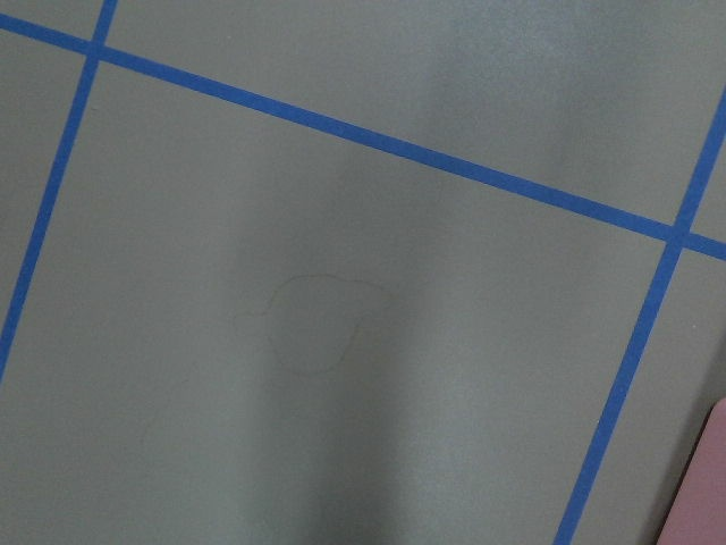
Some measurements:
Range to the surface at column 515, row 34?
12.8 inches
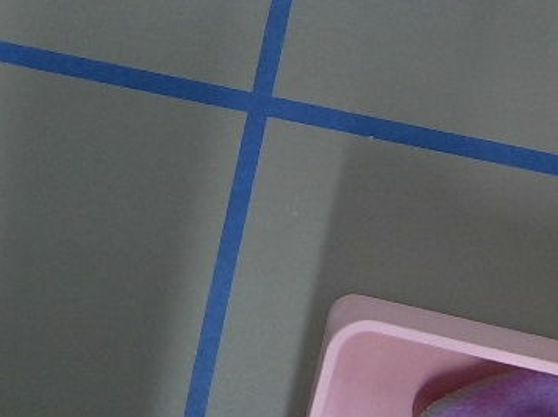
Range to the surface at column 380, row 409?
14.2 inches
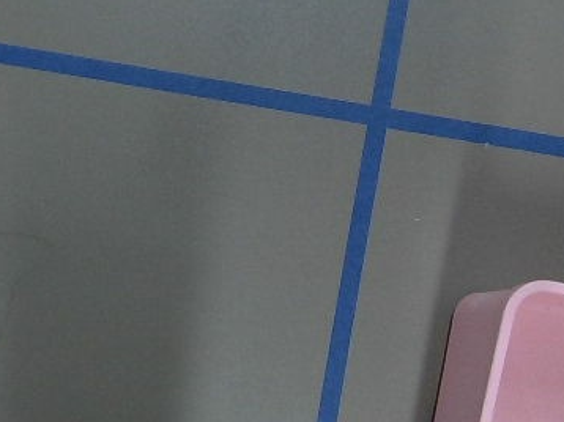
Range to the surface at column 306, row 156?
14.6 inches
